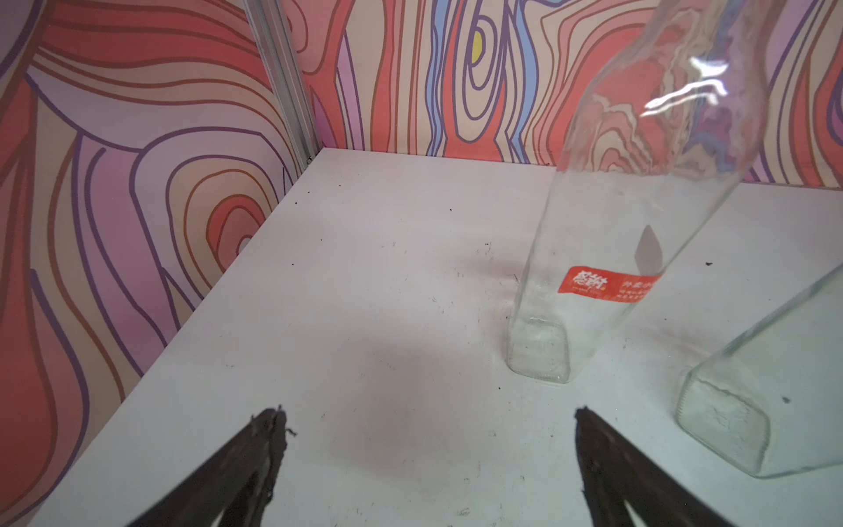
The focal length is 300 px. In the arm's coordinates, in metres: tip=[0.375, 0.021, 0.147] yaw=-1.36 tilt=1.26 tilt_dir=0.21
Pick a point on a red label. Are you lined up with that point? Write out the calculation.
Red label: at (589, 282)
Where the gripper would land, going straight down: (422, 501)
Offset right in the picture ≈ 0.082 m
Offset up in the picture ≈ 0.061 m
Picture right, in the arm's axes = (cos(yaw), sin(yaw)) = (cos(-1.36), sin(-1.36)) = (0.209, -0.978)
Picture up, in the arm's axes = (-sin(yaw), cos(yaw)) = (0.978, 0.209)
Move = offset right * picture right + offset up * picture up = 0.082 * (0.209, -0.978) + 0.061 * (0.978, 0.209) = (0.077, -0.067) m
New position = tip + move = (0.375, 0.021) + (0.077, -0.067) = (0.452, -0.046) m
Length of the move = sqrt(0.077^2 + (-0.067)^2) = 0.102 m
Lined up (within 0.02 m)? 0.102 >= 0.02, so no
